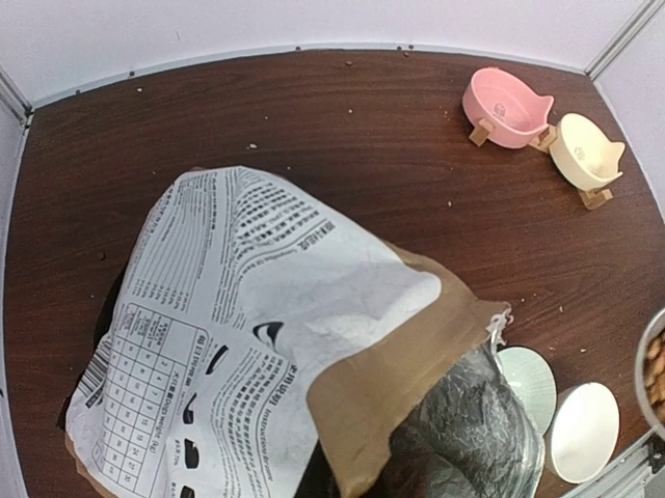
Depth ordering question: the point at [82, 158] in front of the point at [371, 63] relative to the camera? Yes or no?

Yes.

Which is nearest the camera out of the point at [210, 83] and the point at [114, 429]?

The point at [114, 429].

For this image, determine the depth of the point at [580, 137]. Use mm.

Approx. 461 mm.

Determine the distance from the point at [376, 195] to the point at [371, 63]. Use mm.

Approx. 237 mm.

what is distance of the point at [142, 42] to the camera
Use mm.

Approx. 394 mm.

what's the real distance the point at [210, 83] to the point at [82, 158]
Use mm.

Approx. 206 mm.

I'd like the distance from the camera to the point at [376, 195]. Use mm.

Approx. 405 mm.

